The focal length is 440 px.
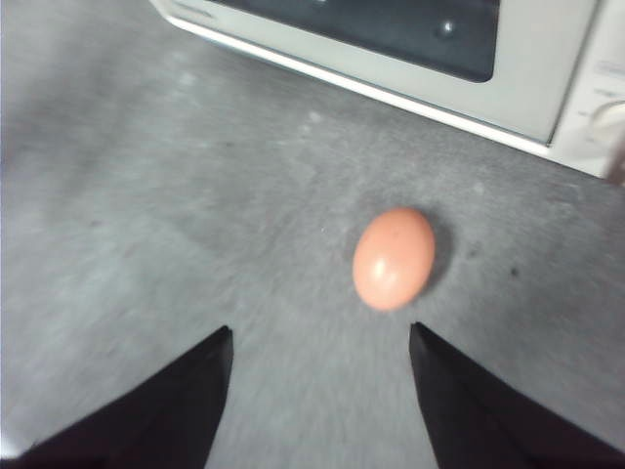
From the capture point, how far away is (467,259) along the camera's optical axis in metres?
0.26

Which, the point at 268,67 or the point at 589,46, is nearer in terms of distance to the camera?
the point at 589,46

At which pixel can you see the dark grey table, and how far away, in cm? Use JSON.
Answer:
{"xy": [147, 195], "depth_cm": 33.6}

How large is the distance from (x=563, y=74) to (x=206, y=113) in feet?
0.83

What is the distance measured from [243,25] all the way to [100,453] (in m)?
0.29

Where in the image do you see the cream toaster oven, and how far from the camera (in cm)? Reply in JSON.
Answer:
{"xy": [532, 82], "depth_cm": 19.4}

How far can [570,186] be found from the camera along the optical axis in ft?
0.84

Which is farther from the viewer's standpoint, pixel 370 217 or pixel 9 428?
pixel 9 428

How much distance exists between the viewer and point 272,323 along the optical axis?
279mm

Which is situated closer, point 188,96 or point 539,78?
point 539,78

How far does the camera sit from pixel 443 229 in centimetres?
26.8

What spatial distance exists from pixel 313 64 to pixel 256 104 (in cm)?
6.4

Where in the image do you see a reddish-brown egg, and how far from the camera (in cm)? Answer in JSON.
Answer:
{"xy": [393, 258], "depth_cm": 23.6}

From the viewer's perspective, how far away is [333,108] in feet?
1.03

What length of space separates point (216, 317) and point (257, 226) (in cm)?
6.6

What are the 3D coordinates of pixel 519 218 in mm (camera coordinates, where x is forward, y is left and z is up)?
(258, -116, 9)

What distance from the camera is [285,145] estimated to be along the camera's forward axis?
0.32m

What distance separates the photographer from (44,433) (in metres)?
0.30

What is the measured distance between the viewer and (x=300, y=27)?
0.27 metres

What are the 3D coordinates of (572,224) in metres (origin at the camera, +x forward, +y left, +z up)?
(0.248, -0.142, 0.005)
